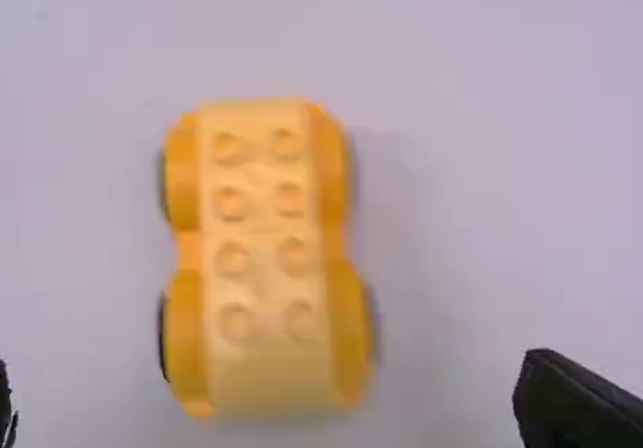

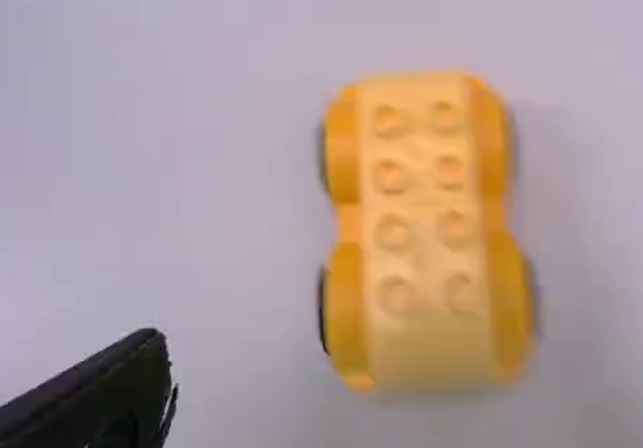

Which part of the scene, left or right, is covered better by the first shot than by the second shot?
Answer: right
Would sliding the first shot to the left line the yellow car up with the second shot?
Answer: no
